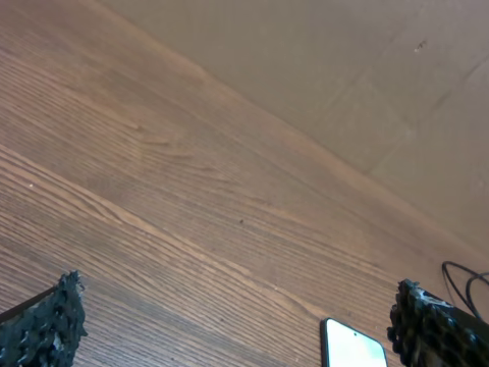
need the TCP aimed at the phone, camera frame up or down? In my own camera frame, to point at the phone I have to go down.
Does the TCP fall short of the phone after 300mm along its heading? No
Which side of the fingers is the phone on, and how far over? Taken left-right from the claw, the phone is located 103mm to the right.
